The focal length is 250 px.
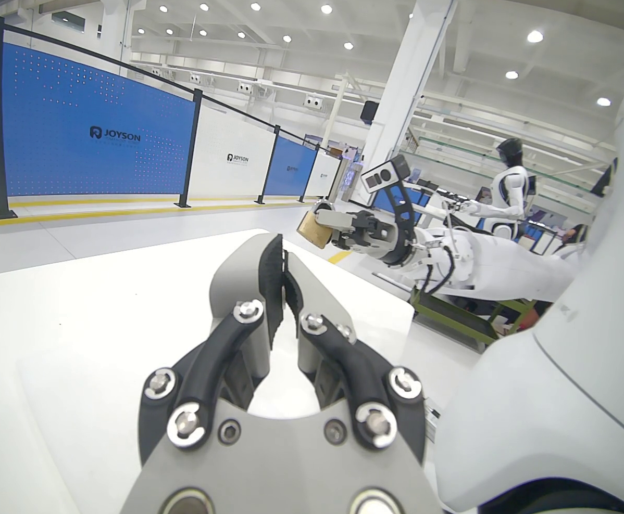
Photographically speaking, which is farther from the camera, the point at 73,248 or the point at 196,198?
the point at 196,198

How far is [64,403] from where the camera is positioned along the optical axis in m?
0.226

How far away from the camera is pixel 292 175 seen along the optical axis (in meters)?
4.307

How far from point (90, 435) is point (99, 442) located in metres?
0.013

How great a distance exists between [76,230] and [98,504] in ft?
6.442

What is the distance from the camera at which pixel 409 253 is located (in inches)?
15.98

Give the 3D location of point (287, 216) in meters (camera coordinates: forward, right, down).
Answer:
(3.586, -0.352, -0.582)

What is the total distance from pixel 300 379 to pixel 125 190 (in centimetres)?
243.8

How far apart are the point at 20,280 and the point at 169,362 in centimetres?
29.3

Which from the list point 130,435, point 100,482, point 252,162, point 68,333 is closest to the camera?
point 100,482

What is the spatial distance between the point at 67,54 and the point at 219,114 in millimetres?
1334

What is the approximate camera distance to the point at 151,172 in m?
2.154

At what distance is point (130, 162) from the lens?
6.442 feet

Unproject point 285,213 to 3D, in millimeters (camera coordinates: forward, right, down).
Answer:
(3694, -402, -647)

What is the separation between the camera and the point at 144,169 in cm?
209.3

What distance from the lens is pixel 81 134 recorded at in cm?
156.5

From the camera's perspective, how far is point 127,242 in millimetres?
1608

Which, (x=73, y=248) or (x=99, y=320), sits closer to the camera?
(x=99, y=320)

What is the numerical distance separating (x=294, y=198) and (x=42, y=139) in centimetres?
376.5

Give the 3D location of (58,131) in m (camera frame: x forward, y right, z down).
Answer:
(1.441, -1.714, -0.856)

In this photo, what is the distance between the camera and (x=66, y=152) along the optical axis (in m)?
1.533

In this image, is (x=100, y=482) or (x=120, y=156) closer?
(x=100, y=482)

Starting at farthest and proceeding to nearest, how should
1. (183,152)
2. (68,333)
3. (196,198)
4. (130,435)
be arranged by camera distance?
(196,198), (183,152), (68,333), (130,435)
